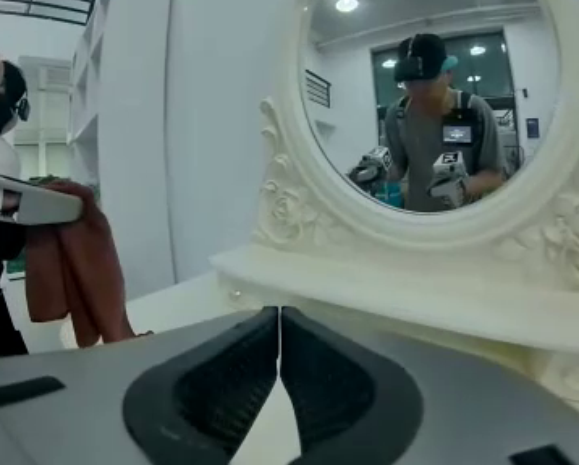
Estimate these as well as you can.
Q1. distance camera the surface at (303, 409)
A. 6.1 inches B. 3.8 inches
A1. B.

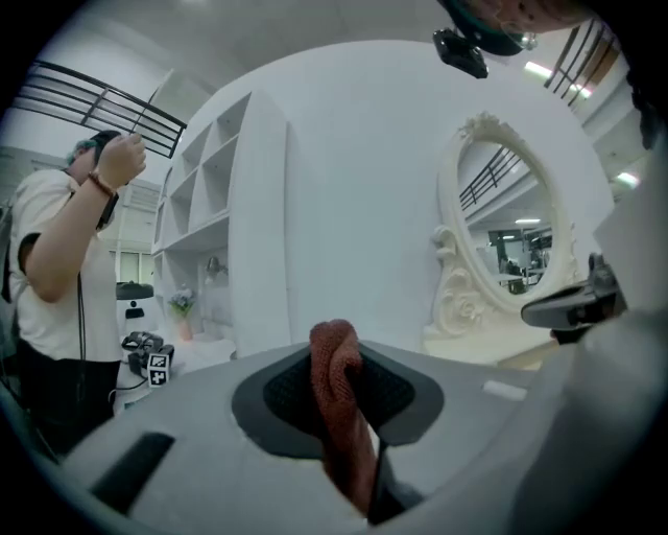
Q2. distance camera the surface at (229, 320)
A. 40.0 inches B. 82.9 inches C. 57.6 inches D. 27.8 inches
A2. D.

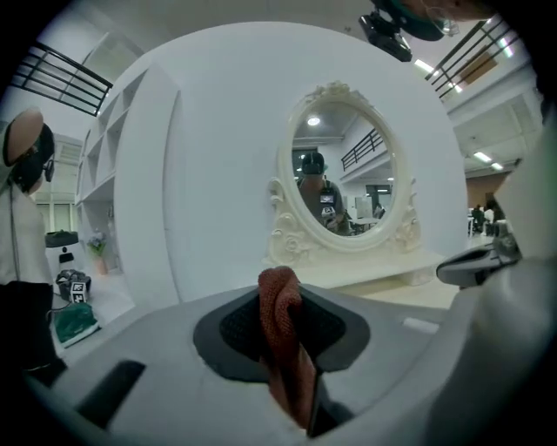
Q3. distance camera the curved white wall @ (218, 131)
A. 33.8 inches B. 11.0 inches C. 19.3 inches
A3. C.

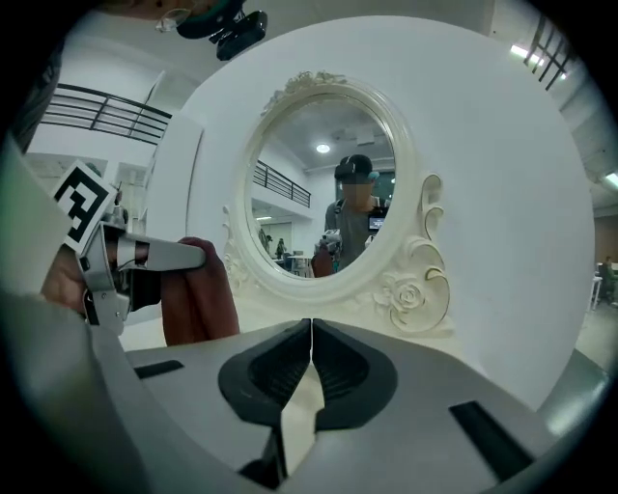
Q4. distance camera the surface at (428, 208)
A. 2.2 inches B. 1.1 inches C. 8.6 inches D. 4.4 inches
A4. C.

